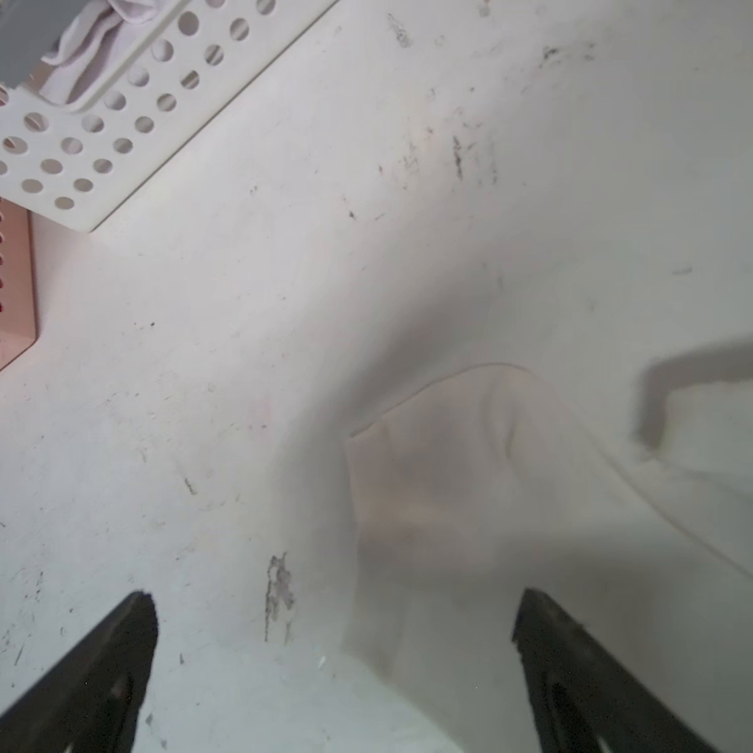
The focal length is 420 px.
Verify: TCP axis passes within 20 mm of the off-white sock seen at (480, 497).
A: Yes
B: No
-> B
